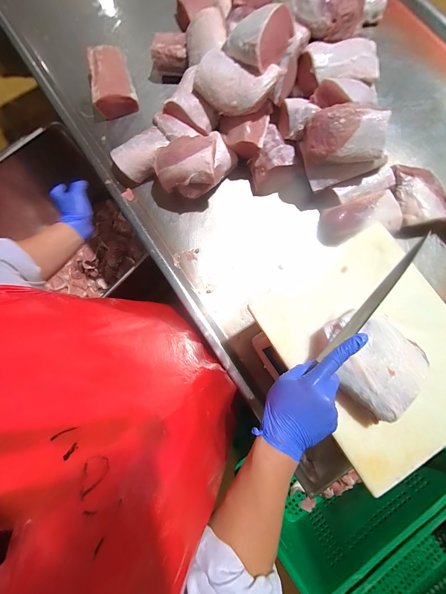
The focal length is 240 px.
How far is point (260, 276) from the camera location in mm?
637

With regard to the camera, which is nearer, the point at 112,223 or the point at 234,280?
the point at 234,280

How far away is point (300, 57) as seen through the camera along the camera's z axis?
1.903 feet

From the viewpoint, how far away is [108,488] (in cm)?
16.7

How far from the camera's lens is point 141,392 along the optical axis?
9.55 inches

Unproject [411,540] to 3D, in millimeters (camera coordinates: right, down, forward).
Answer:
(465, 603, 592)

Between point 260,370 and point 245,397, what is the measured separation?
7.3 centimetres

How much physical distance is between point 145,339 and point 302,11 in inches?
32.51

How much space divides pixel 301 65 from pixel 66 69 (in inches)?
33.62

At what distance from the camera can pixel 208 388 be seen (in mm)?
366

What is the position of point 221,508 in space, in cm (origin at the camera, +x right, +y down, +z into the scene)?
(-0.1, 27.1, 30.6)

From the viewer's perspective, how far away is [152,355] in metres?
0.30

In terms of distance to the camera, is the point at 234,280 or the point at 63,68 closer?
the point at 234,280

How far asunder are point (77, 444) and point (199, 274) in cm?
50.3

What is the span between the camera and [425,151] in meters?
0.70

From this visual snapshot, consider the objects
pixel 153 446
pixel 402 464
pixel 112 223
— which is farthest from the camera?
pixel 112 223

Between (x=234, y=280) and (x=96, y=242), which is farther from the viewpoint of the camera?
(x=96, y=242)

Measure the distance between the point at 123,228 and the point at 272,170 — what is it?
3.064 feet

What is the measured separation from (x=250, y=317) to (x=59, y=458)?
1.667 ft

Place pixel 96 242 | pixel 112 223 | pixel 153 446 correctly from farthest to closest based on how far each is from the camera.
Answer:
pixel 112 223 → pixel 96 242 → pixel 153 446

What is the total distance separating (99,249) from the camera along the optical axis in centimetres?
114.5

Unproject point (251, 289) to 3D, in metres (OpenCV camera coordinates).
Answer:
(0.076, -0.020, 0.635)

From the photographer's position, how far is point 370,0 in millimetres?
770
